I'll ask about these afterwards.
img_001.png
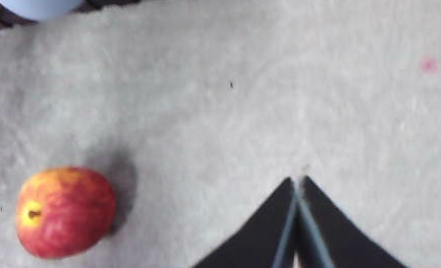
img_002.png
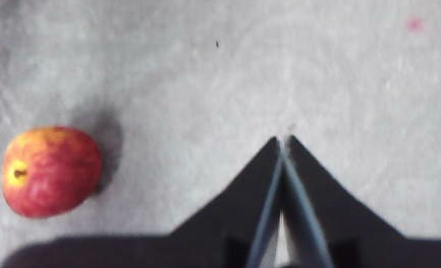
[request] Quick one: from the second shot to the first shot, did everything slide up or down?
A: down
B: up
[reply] A
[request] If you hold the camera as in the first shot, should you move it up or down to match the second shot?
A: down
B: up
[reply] A
